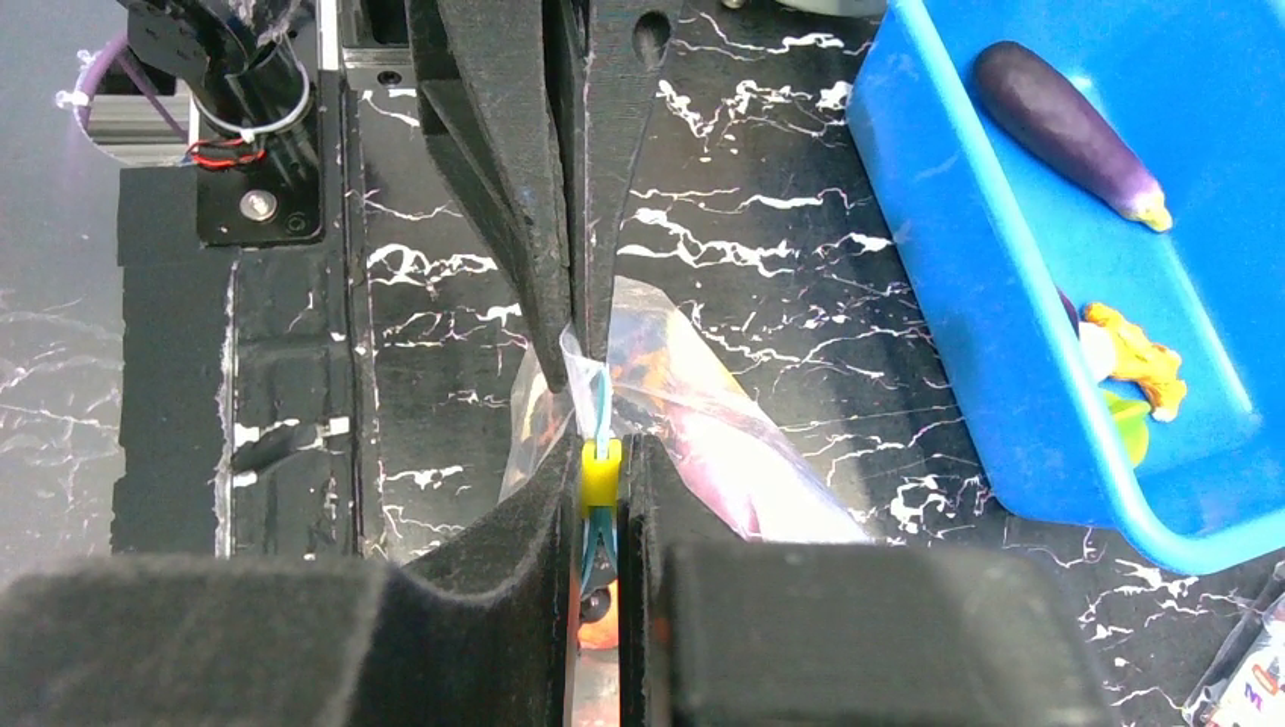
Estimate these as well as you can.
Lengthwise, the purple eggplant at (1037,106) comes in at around 204 mm.
